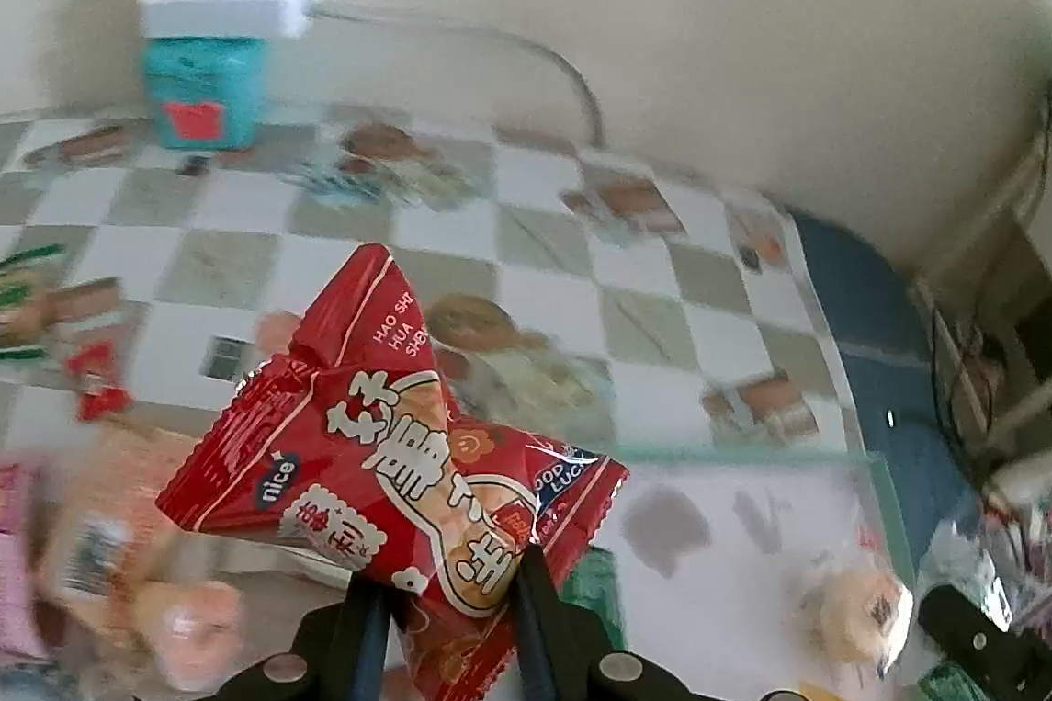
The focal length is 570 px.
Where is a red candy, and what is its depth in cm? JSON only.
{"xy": [346, 452], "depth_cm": 9.6}
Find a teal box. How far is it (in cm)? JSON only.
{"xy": [204, 83], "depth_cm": 29.5}
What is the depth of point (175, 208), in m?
0.323
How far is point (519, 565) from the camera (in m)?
0.103
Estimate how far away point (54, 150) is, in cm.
33.5
